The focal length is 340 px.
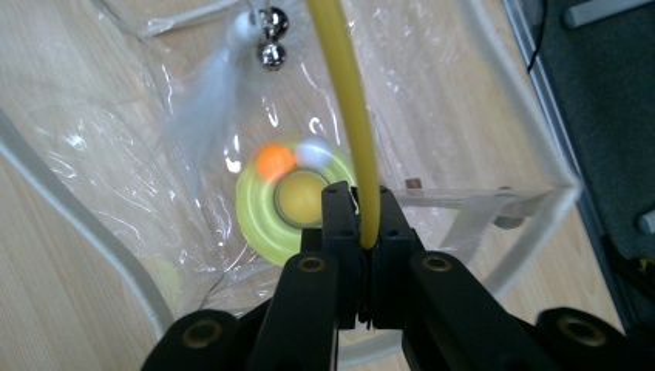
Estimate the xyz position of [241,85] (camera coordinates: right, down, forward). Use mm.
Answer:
(-82, -96, 324)

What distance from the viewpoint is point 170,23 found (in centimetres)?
31.0

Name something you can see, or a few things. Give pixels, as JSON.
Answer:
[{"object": "orange ball", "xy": [275, 161]}]

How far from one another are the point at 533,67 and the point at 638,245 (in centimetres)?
75.9

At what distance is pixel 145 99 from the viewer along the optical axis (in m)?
0.308

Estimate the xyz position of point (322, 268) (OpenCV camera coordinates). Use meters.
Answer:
(-0.001, 0.018, 0.073)

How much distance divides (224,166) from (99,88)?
130 mm

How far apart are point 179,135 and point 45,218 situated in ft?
0.443

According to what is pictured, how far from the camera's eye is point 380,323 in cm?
8.5

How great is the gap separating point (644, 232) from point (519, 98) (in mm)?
1511

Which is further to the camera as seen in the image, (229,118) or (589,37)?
(589,37)

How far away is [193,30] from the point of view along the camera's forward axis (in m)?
0.316

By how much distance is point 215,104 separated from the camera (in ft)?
1.048

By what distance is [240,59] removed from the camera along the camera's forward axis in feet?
1.063

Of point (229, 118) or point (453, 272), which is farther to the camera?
point (229, 118)

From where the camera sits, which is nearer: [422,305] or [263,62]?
[422,305]

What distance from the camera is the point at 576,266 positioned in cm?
39.3

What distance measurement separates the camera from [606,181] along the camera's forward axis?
1192 millimetres
